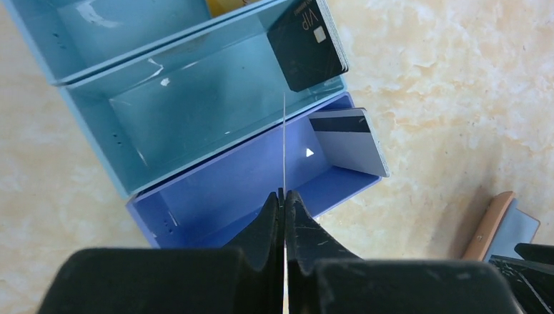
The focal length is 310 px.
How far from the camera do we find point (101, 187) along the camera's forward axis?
0.260m

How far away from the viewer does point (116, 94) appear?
245mm

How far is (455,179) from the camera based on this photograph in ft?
1.108

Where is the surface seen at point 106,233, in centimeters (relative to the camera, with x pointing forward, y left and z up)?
(26.6, 14.5, -6.5)

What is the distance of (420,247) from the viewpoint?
338 millimetres

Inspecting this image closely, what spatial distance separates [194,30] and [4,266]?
0.799 feet

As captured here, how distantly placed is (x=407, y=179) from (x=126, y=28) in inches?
11.73

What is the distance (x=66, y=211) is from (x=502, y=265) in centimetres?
40.7

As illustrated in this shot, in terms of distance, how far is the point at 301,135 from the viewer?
0.290m

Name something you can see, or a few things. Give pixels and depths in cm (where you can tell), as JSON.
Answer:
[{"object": "striped card", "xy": [352, 147], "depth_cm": 24.2}, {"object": "black card", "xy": [307, 42], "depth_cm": 22.1}, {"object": "box", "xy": [191, 122], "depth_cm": 26.7}, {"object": "thin card", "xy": [284, 144]}]

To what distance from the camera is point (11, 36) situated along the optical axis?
23.5 cm

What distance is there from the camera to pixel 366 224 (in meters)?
0.319

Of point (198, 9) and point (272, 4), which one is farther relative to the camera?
point (198, 9)

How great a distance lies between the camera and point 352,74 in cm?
29.7

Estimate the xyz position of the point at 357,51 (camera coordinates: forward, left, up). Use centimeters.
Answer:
(29.6, -7.7, 10.2)

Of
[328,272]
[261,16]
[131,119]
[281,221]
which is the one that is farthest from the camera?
[131,119]

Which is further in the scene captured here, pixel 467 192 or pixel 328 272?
pixel 467 192

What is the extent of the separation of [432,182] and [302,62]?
0.203 m
